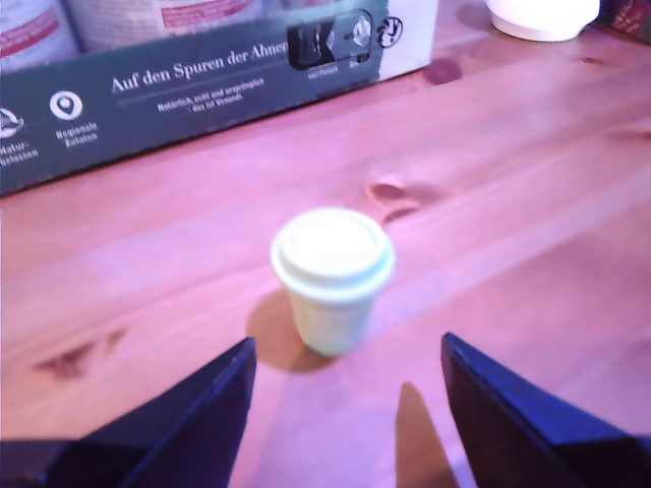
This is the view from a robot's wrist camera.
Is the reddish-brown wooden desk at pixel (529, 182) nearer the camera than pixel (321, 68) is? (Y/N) Y
